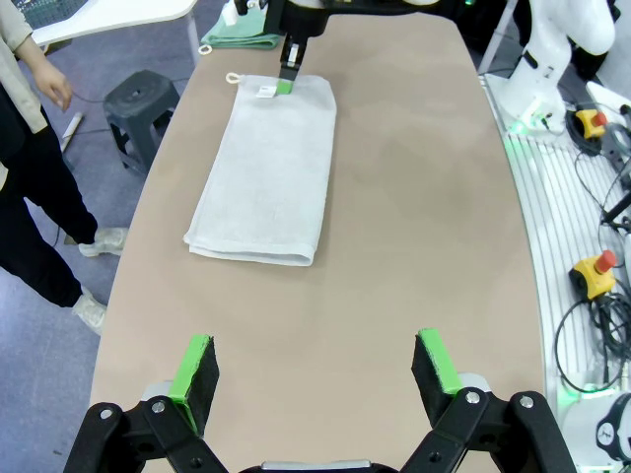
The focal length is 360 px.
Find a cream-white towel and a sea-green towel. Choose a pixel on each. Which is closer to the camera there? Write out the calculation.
Cream-white towel: pixel (259, 212), depth ≈ 48.8 cm
Sea-green towel: pixel (244, 33), depth ≈ 67.3 cm
Depths: 48.8 < 67.3
Closer: cream-white towel
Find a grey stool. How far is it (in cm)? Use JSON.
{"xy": [139, 105], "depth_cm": 122.7}
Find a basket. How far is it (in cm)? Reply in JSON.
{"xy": [60, 14], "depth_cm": 80.8}
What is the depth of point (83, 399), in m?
1.122
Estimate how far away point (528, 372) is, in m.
0.397
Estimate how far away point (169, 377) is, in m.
0.385
